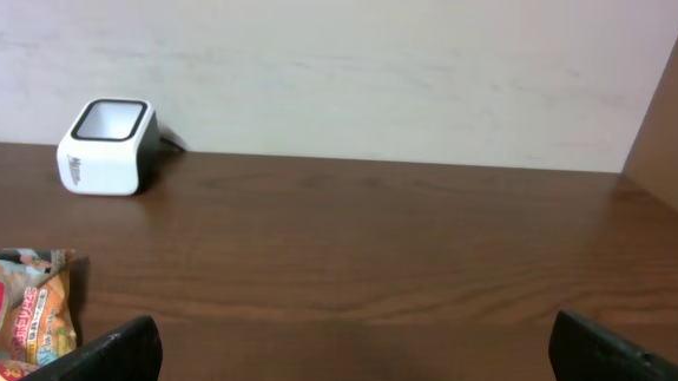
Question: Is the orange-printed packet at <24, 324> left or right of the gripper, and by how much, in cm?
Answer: 22.0 to the left

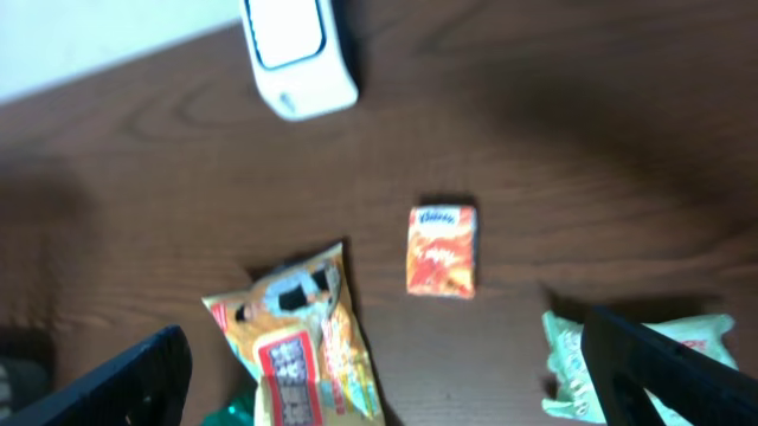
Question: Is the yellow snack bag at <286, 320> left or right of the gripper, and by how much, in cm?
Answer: 7.3 to the left

